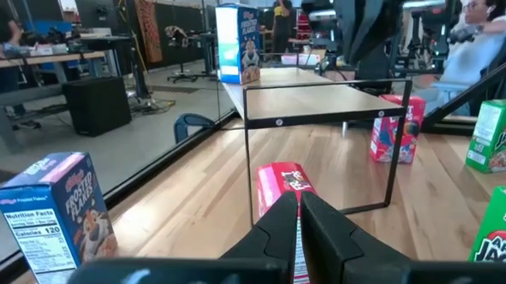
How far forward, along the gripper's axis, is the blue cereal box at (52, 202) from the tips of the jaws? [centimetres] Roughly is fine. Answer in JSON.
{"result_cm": 10}

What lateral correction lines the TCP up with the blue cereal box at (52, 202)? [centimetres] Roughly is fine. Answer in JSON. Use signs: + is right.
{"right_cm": -19}

